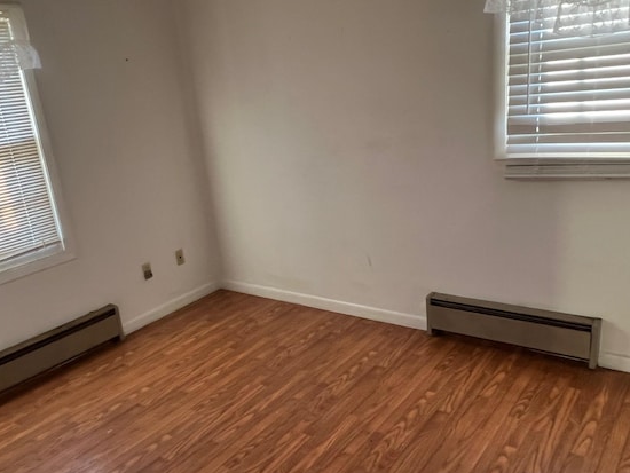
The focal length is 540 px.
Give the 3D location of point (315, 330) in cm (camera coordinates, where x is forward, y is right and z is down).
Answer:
(318, 0, 55)

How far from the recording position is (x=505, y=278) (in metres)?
2.74

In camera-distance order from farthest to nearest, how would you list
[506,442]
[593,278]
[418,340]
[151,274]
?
[151,274] → [418,340] → [593,278] → [506,442]

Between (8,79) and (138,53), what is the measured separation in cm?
81

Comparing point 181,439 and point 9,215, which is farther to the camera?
point 9,215

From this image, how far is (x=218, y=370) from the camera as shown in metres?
2.84

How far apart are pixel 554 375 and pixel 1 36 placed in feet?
10.2

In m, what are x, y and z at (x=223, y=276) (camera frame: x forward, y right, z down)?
(3.96, -0.67, 0.29)

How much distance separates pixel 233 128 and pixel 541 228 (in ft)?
6.40

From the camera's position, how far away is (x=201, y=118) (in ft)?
11.9

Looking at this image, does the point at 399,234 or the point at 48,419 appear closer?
the point at 48,419

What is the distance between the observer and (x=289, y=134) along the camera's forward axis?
324cm

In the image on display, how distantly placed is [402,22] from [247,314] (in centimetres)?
196

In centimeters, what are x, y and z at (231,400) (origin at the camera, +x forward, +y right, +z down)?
(255, -39, 78)

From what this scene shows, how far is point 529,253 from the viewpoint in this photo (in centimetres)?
263

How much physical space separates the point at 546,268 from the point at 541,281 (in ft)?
0.24

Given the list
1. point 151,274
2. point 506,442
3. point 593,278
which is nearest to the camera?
point 506,442

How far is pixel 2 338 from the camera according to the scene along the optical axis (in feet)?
9.11

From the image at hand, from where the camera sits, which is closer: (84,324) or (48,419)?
(48,419)

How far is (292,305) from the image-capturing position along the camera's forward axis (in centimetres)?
356

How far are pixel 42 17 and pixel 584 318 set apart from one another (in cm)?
307

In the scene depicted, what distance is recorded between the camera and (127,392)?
2697 mm

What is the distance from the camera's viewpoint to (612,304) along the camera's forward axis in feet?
8.15
